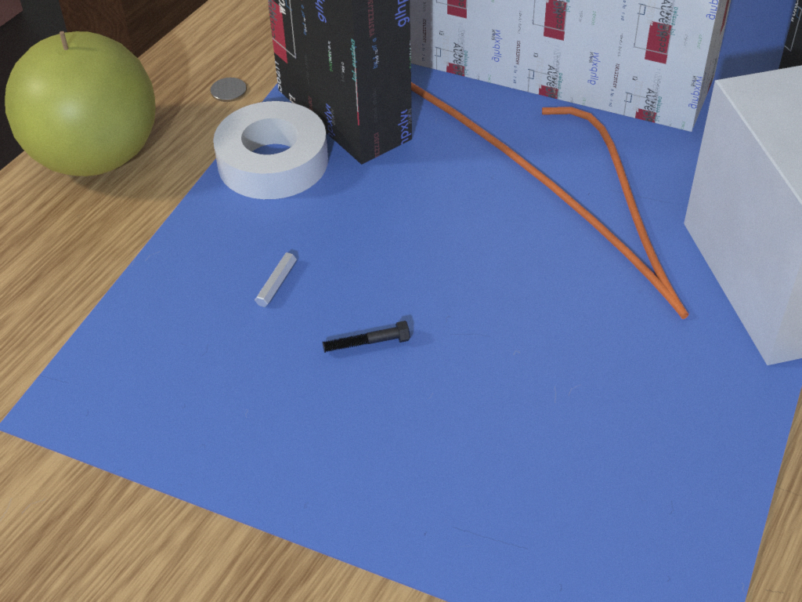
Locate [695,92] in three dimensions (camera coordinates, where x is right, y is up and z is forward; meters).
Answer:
(0.166, 0.118, 0.668)

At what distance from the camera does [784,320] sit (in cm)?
54.5

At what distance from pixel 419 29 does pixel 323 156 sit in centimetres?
11.3

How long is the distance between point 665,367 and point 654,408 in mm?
26

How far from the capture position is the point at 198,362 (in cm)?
57.8

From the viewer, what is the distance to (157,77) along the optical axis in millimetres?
736

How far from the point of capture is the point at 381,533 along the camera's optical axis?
0.511 meters

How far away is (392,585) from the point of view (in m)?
0.495

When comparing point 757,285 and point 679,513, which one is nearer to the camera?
point 679,513

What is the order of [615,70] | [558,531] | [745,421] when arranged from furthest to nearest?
[615,70] > [745,421] > [558,531]

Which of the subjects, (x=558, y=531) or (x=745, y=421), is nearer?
(x=558, y=531)

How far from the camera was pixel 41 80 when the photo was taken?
2.041 ft

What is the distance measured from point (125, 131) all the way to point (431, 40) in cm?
19.7

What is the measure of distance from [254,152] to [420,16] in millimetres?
131

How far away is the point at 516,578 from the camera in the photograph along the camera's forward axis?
49.5 cm

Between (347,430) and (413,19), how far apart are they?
11.19 inches

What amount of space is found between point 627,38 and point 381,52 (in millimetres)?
141

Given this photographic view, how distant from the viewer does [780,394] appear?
557mm

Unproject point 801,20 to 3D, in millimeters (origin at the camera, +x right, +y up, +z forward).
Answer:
(232, 162, 685)

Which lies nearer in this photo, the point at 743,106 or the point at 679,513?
the point at 679,513

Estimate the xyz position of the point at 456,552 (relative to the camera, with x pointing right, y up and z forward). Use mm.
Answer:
(24, -107, 504)

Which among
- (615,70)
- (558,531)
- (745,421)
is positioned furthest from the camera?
(615,70)

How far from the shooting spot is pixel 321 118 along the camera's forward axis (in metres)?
0.689
